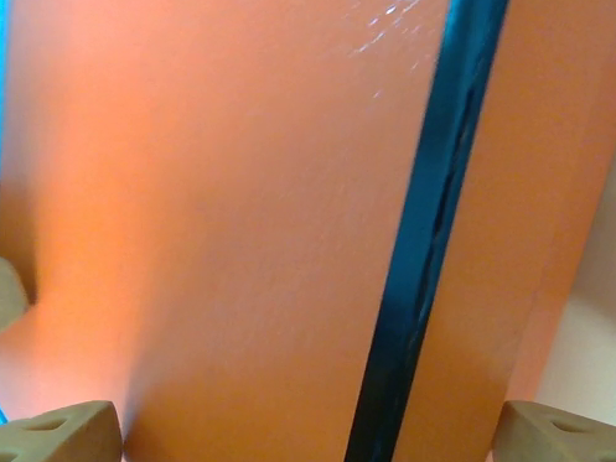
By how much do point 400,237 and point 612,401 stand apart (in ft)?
0.304

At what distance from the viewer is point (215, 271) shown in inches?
3.15

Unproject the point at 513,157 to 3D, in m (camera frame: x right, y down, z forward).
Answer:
(0.027, -0.009, 0.064)

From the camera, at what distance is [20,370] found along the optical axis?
0.136 metres

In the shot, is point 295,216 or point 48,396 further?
point 48,396

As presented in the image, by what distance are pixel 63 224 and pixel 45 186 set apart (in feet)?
0.048

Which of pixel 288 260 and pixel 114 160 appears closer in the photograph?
pixel 288 260

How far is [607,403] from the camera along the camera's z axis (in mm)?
116

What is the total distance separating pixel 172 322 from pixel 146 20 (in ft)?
0.187

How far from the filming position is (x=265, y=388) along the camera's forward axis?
7.3 centimetres

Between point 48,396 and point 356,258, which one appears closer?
point 356,258

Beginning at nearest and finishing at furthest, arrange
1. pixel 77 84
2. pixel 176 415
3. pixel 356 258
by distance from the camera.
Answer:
pixel 356 258
pixel 176 415
pixel 77 84

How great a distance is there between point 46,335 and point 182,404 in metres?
0.059

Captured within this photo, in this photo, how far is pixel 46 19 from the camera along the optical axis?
4.87 inches

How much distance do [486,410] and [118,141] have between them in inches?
3.39

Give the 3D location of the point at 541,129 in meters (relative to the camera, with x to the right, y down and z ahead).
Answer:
(0.032, -0.014, 0.068)

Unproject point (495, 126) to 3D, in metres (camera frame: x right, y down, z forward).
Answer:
(0.022, -0.012, 0.058)

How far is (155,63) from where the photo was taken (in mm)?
91

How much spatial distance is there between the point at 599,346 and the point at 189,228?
99 millimetres

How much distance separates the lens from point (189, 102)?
0.084 metres

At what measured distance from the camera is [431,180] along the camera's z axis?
0.183 ft

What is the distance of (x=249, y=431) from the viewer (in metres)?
0.075

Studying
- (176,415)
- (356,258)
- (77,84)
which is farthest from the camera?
(77,84)
